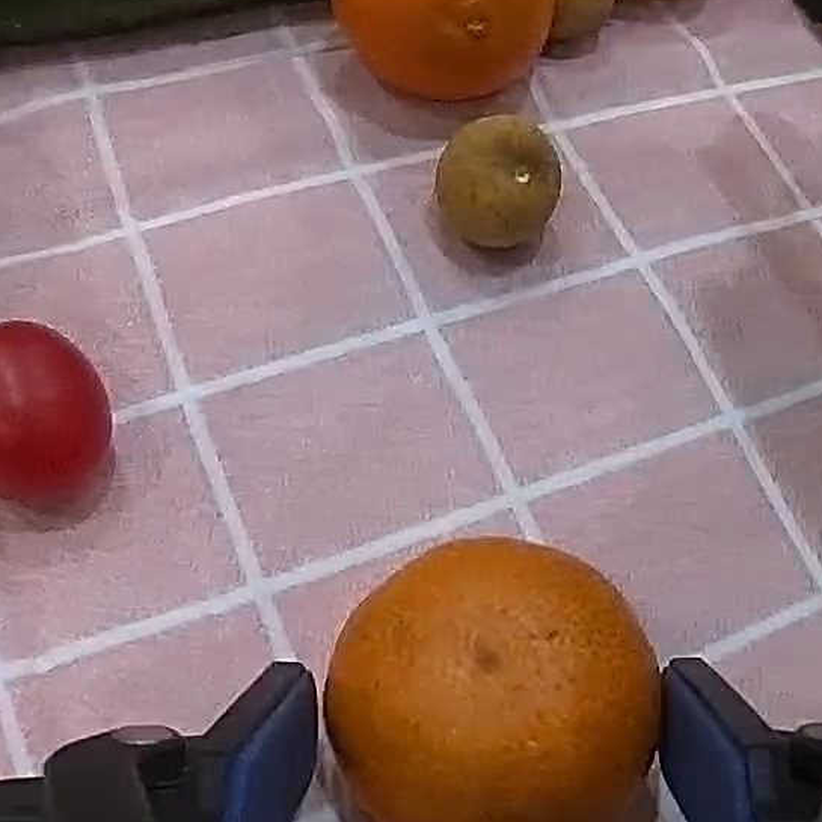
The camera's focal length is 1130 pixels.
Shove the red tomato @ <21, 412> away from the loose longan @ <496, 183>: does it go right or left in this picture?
left

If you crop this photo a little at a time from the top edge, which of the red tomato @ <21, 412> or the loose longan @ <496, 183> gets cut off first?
the loose longan

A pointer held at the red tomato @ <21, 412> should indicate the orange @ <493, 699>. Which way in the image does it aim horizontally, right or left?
right

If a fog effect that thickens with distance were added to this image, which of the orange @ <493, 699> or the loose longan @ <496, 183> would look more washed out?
the loose longan

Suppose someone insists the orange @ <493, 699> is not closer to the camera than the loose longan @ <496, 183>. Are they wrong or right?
wrong

